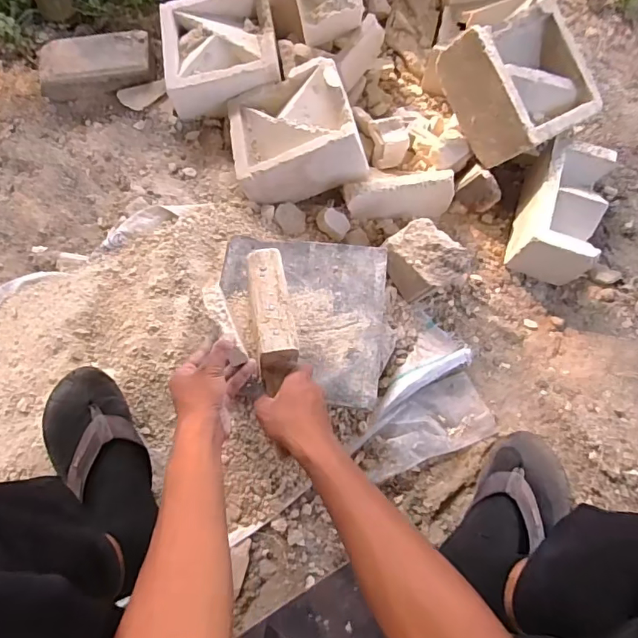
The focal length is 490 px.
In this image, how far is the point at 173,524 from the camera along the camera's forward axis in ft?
1.309

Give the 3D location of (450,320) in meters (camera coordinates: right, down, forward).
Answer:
(0.204, 0.002, 0.793)

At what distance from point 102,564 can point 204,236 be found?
0.498 metres

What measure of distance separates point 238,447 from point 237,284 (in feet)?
0.771

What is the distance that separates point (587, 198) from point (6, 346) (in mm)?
923

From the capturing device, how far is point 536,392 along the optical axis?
758mm

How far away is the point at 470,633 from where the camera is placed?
34.9 cm

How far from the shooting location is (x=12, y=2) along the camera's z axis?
0.937m

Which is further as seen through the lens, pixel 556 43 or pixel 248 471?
pixel 556 43

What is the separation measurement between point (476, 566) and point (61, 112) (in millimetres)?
1023

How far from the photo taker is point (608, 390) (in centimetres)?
76.5

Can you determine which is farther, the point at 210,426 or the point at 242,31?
the point at 242,31

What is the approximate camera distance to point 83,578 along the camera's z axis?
0.366m

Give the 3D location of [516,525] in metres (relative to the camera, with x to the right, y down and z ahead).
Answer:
(0.237, 0.252, 0.627)

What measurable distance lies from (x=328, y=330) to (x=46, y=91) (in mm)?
724

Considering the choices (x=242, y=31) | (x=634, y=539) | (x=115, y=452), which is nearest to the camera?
(x=634, y=539)

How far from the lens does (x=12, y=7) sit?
36.97 inches

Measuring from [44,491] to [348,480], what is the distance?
0.940 ft

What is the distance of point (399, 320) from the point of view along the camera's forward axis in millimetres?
781

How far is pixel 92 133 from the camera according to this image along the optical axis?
890 mm

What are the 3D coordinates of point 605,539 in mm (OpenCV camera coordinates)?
(241, 188, 445)

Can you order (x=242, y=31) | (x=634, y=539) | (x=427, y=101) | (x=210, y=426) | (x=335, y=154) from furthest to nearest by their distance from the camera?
(x=427, y=101)
(x=242, y=31)
(x=335, y=154)
(x=210, y=426)
(x=634, y=539)

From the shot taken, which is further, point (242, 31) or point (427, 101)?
point (427, 101)
